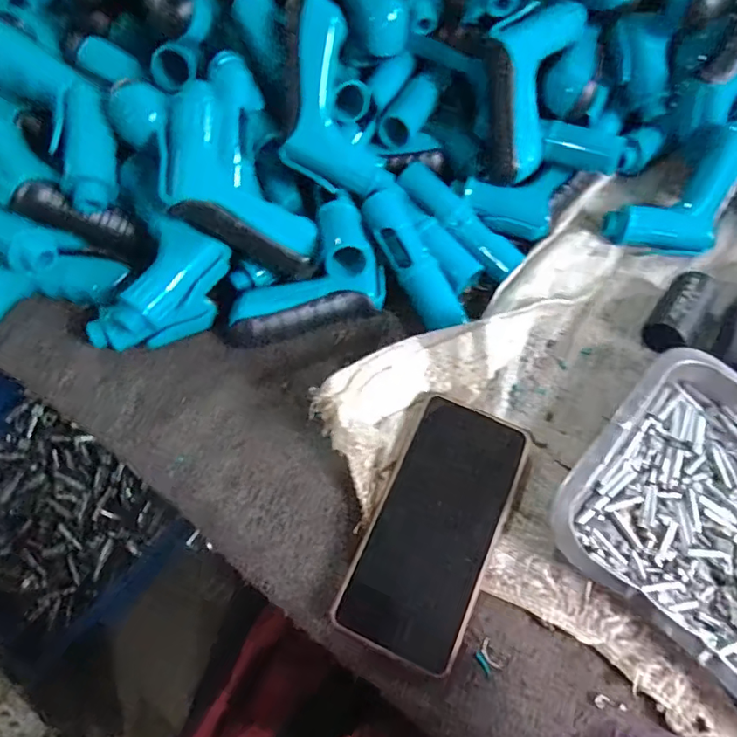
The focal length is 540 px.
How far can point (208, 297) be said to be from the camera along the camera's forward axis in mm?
388

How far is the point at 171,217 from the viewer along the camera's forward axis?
365 mm

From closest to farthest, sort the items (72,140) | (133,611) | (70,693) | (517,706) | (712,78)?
(517,706)
(72,140)
(712,78)
(70,693)
(133,611)

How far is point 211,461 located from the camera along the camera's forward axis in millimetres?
365

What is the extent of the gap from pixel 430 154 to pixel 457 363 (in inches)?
7.93

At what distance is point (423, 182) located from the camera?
1.451 ft

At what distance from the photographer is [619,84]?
45.5 cm

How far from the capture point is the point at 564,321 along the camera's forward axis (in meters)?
0.431

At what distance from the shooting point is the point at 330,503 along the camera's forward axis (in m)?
0.353

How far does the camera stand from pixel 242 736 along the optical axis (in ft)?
1.312

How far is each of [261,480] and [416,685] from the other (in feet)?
0.507

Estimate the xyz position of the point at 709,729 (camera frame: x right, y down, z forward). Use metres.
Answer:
(0.191, 0.203, 0.304)

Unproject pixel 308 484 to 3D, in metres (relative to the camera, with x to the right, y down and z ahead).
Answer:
(-0.040, 0.077, 0.360)

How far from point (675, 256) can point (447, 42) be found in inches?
10.26

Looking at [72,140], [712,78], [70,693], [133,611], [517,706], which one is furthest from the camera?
[133,611]

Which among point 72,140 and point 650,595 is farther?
point 72,140

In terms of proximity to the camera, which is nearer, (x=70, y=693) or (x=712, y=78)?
(x=712, y=78)

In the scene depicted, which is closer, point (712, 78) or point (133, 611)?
point (712, 78)

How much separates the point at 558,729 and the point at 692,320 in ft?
0.947

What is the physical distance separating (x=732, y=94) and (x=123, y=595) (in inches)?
34.87

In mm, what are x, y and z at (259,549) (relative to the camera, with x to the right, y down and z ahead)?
(-69, 115, 344)

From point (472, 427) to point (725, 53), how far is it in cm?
36.3

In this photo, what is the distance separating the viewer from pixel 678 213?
0.436 m
